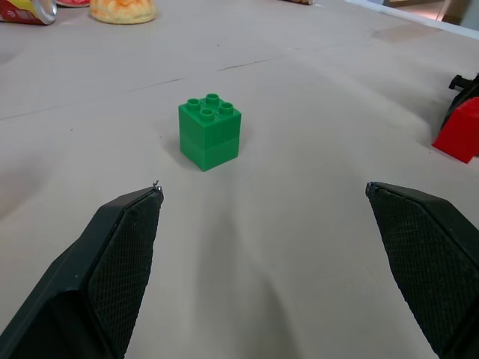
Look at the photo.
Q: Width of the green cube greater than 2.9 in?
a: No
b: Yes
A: a
